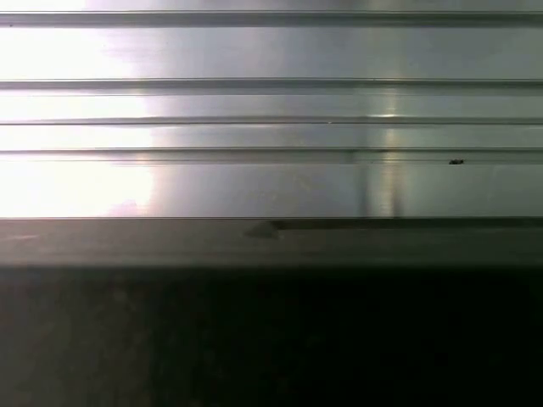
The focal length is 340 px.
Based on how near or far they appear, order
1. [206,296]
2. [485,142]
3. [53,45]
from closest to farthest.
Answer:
[206,296] → [53,45] → [485,142]

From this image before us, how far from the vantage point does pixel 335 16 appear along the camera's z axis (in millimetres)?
200

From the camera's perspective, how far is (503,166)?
0.23 meters

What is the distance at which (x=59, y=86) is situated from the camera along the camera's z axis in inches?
8.43

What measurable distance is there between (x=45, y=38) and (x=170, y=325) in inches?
8.65

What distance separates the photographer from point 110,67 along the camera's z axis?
0.20 meters

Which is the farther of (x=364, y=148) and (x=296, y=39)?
(x=364, y=148)

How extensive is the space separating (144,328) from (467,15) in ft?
0.81

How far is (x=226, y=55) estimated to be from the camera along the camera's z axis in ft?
0.69

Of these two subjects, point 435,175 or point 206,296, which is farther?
point 435,175

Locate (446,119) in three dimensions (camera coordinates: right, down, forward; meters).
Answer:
(0.122, -0.060, 0.230)

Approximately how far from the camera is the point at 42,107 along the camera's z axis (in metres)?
0.22

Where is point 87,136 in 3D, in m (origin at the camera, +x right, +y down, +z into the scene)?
(-0.126, -0.049, 0.231)

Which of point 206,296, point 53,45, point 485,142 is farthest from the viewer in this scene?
point 485,142

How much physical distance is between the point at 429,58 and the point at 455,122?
0.05m

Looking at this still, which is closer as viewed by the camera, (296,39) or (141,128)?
(296,39)

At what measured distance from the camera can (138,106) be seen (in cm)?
22.4

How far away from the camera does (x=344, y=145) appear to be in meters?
0.23

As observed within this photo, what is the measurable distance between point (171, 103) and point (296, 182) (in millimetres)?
99

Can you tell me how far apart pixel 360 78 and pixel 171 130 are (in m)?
0.13

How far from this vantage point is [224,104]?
0.740 ft

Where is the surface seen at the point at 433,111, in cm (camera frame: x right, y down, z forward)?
(11.2, -6.5, 22.8)

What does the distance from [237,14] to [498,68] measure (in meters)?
0.17
